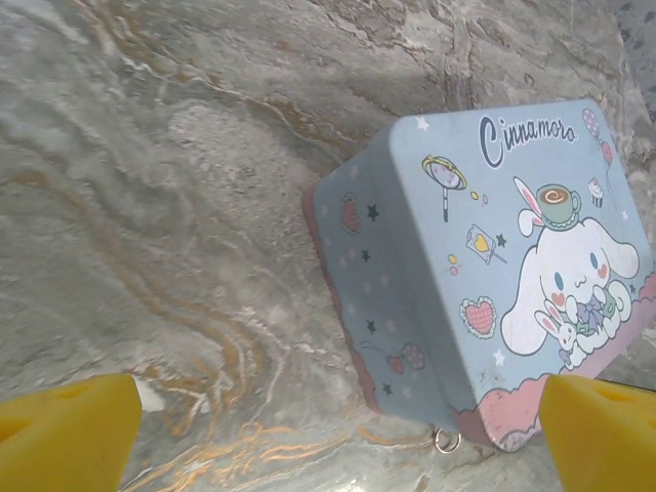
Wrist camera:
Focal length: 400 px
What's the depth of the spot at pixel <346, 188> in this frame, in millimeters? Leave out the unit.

169

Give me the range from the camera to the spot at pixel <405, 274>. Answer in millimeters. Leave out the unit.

152

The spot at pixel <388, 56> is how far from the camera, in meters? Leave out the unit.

0.265

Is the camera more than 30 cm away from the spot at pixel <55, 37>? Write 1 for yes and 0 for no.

0

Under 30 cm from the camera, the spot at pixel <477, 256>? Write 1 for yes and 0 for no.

1

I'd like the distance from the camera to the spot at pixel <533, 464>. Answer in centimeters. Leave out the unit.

25.8

